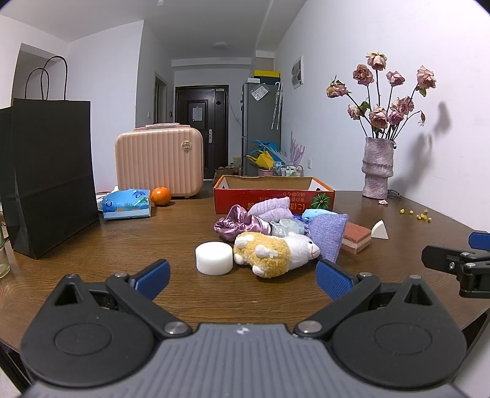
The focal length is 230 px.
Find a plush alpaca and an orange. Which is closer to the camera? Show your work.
Plush alpaca: pixel (271, 256), depth: about 31.5 cm
Orange: pixel (160, 195), depth: about 67.7 cm
Depths: 31.5 < 67.7
Closer to the camera: plush alpaca
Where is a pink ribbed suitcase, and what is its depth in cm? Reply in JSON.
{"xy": [153, 156], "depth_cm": 71.1}
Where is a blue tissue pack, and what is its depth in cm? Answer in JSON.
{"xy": [130, 203], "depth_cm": 55.7}
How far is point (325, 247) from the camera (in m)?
0.357
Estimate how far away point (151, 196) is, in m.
0.679
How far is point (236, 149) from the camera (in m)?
5.078
